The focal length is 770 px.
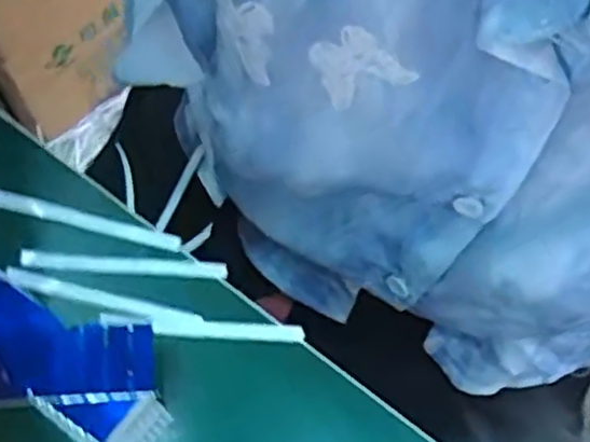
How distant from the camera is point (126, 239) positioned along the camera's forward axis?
1.002ft

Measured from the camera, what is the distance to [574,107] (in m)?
0.27

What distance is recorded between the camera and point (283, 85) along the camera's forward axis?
26.5cm

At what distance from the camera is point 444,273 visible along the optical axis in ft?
1.15

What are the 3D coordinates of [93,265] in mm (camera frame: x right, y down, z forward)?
(-79, 18, 300)

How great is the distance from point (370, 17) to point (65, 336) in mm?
151

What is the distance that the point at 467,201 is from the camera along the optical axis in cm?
32.1

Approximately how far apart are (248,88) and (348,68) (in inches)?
1.50

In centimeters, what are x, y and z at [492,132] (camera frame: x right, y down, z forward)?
(7.3, -3.3, 29.0)

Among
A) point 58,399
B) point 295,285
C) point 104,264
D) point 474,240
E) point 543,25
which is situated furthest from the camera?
point 295,285

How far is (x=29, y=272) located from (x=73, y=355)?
0.143 feet

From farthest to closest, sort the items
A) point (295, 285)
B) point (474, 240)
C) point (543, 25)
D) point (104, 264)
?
point (295, 285), point (474, 240), point (104, 264), point (543, 25)

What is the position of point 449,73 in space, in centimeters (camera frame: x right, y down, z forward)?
(5.2, -5.0, 26.4)

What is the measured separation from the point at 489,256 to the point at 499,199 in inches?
1.17

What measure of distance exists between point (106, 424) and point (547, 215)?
0.605 ft

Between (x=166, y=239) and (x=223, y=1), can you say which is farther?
(x=166, y=239)

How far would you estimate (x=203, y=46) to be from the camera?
0.27 meters

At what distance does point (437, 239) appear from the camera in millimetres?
342

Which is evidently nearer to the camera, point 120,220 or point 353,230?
point 120,220

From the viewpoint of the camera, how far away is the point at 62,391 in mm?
266

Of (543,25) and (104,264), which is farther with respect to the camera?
(104,264)

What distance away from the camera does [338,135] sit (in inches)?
11.11

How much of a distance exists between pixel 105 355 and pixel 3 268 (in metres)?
0.06
